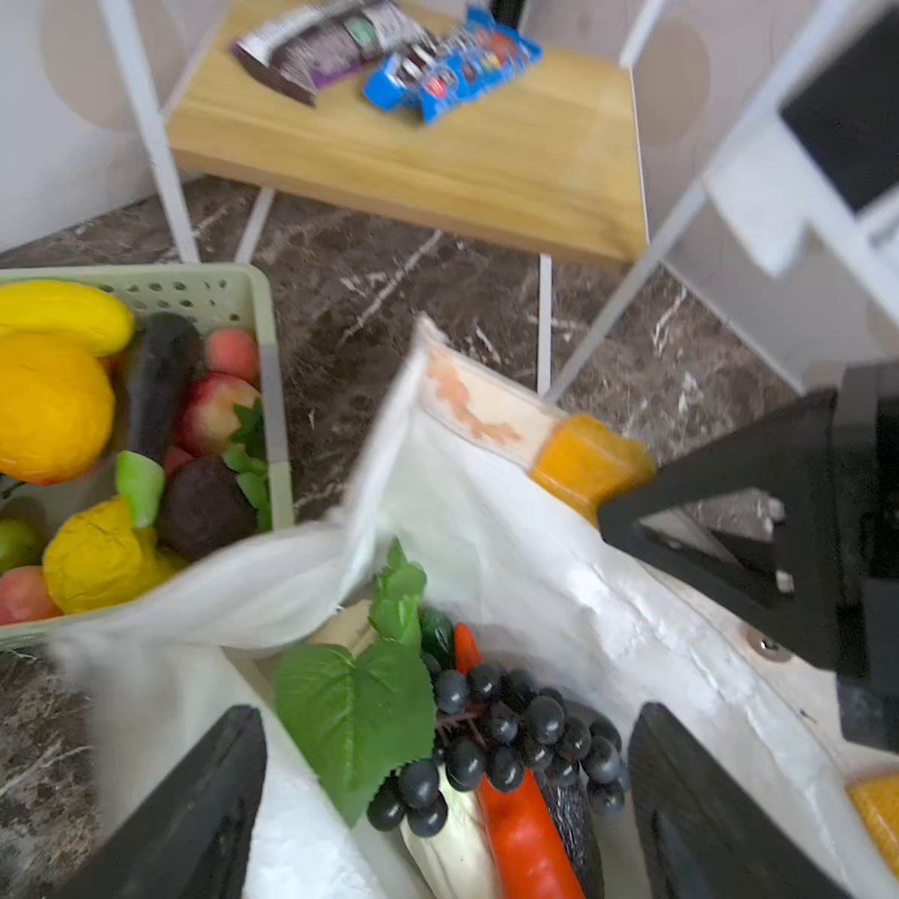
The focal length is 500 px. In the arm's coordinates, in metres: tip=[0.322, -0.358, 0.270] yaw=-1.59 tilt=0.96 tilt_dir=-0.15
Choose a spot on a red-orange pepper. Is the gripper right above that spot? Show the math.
Red-orange pepper: pixel (525, 840)
Spot straight below the gripper: (377, 739)
Offset right in the image: about 0.076 m
Offset up in the image: about -0.041 m
Image right, in the arm's axes = (cos(yaw), sin(yaw)) = (cos(-1.59), sin(-1.59)) = (-0.019, -1.000)
Image up, in the arm's axes = (-sin(yaw), cos(yaw)) = (1.000, -0.019)
Move = offset right * image right + offset up * image up = 0.076 * (-0.019, -1.000) + (-0.041) * (1.000, -0.019) = (-0.042, -0.075) m
Target = tip + move = (0.322, -0.358) + (-0.042, -0.075) = (0.280, -0.433) m
Length of the move = sqrt((-0.042)^2 + (-0.075)^2) = 0.086 m
Lined up (within 0.02 m)? 0.086 >= 0.02, so no
